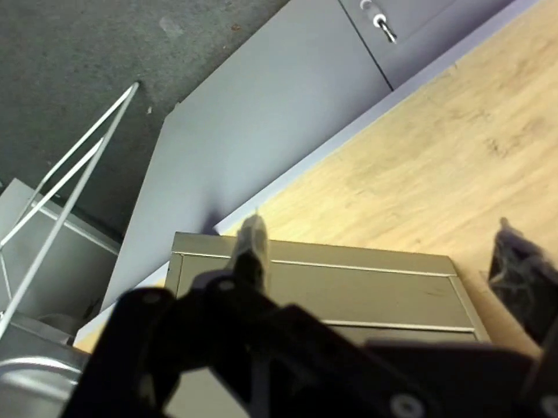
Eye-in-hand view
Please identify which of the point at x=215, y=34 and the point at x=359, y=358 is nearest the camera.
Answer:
point at x=359, y=358
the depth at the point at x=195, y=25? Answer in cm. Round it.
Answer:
128
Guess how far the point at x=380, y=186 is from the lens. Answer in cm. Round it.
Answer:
53
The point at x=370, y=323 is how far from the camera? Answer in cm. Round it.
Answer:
50
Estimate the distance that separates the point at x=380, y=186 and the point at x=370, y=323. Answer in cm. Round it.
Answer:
17
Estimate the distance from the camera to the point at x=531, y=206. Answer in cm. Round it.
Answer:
56
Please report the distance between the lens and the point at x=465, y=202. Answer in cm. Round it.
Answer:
56
